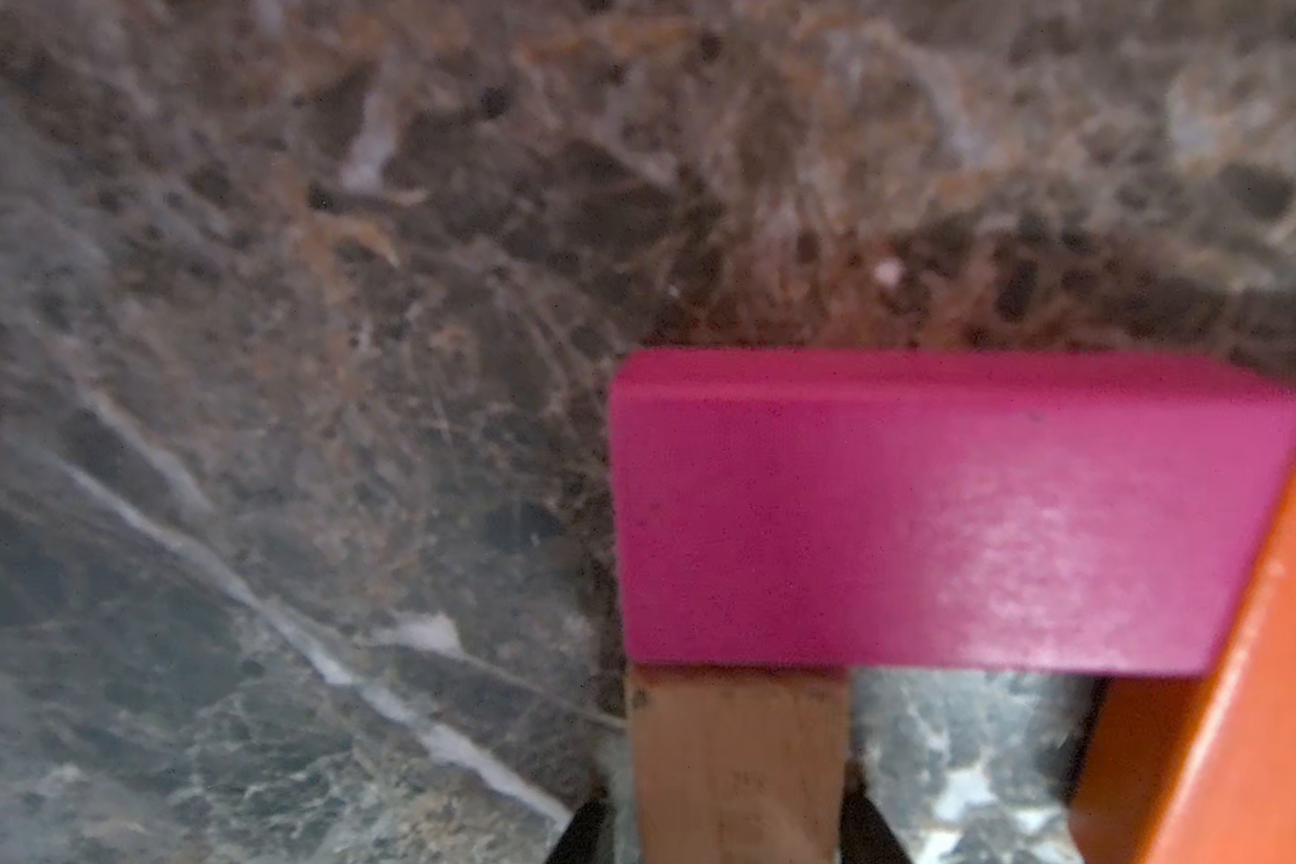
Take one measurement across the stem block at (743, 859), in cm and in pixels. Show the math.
Real size ≈ 2.4 cm
Edge pixels: (641, 859), (835, 859)
Apparent size = 835 − 641 = 194 px
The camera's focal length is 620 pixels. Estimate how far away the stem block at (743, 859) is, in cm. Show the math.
Depth = focal length × real size ÷ apparent size = 620 × 2.4 ÷ 194 = 7.7 cm
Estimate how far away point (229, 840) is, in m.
0.10
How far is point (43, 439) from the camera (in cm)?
7.5
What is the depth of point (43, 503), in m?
0.08
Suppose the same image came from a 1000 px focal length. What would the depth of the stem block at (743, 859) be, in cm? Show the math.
Depth = focal length × real size ÷ apparent size = 1000 × 2.4 ÷ 194 = 12.4 cm
